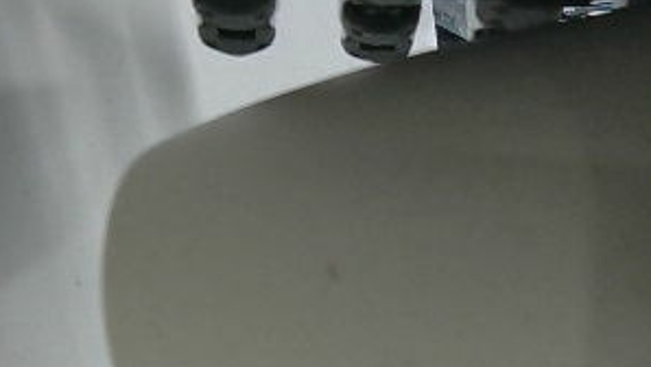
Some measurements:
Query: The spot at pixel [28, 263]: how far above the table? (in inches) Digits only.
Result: 0.0
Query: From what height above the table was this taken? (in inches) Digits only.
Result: 5.8
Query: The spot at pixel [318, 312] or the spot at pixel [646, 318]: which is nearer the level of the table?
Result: spot at pixel [318, 312]
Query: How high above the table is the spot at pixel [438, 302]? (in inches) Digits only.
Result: 4.8
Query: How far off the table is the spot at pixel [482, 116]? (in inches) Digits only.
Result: 4.9
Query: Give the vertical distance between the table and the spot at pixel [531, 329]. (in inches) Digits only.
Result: 5.1
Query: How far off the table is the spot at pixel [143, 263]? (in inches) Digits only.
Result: 3.1
